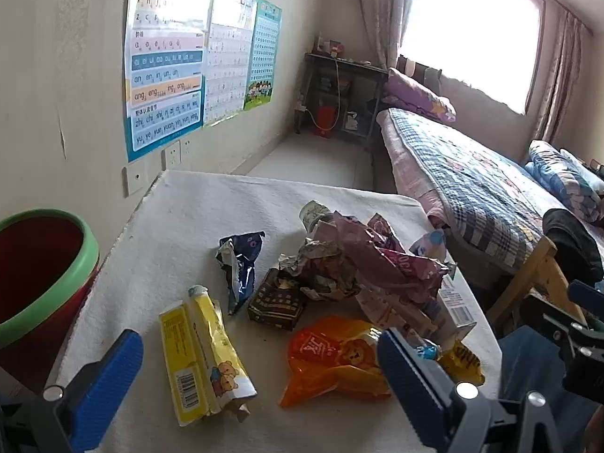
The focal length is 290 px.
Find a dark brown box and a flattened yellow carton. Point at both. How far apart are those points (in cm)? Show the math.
Dark brown box: pixel (276, 304), depth ≈ 28.6 cm
Flattened yellow carton: pixel (203, 358), depth ≈ 20.9 cm
Offset in the image plane ≈ 6.6 cm
Depth offset = 28.6 − 20.9 = 7.7 cm
Distance = √(offset in the image plane² + depth offset²) = √(6.6² + 7.7²) = 10.1 cm
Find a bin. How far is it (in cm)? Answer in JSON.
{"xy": [22, 279], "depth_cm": 35.9}
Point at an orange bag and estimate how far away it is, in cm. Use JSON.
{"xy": [334, 359], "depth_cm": 23.3}
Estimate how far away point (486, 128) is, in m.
1.948
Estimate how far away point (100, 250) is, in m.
0.681
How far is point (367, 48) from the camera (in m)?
2.000
